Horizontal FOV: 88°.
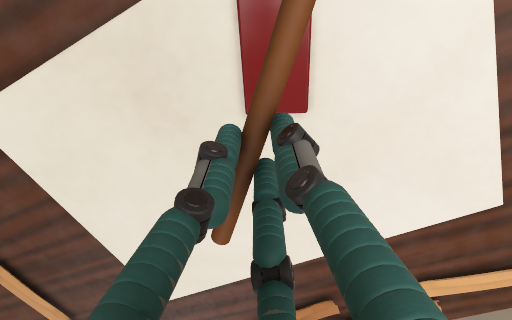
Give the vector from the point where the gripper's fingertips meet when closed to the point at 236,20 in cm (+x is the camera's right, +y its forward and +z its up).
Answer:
(-2.6, 16.4, 16.8)

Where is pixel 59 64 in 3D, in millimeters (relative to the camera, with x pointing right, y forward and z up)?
(-270, 365, 131)

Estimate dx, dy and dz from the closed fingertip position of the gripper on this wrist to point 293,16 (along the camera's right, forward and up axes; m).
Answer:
(0.016, -0.040, 0.063)

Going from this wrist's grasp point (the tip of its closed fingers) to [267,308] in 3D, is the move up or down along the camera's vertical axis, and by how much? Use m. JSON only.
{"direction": "down", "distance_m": 0.065}

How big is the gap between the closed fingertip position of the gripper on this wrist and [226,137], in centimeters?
2.5

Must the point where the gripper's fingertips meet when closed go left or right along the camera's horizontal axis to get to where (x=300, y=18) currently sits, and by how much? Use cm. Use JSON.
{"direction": "right", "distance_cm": 1.9}

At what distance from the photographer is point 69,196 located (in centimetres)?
48.1

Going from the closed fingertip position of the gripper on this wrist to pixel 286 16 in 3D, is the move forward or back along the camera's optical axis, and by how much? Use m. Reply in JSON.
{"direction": "back", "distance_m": 0.039}

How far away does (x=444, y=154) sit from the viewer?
41.3 cm

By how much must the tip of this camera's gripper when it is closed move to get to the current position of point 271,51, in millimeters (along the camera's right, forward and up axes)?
(6, -29, 50)

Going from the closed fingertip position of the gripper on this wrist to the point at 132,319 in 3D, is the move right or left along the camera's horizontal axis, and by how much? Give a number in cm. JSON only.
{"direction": "left", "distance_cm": 3.1}

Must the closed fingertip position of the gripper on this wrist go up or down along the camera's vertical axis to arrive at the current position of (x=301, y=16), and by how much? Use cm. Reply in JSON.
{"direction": "up", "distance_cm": 6.3}

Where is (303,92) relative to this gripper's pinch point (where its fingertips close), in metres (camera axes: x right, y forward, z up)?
(0.063, 0.198, 0.087)

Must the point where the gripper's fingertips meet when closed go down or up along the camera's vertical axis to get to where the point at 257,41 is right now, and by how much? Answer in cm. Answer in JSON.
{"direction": "up", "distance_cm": 14.4}

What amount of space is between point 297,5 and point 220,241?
0.539ft

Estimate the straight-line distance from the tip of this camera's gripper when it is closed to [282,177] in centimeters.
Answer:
6.2

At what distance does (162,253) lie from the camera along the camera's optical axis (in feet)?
0.25

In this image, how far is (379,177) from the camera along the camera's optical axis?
0.44 meters
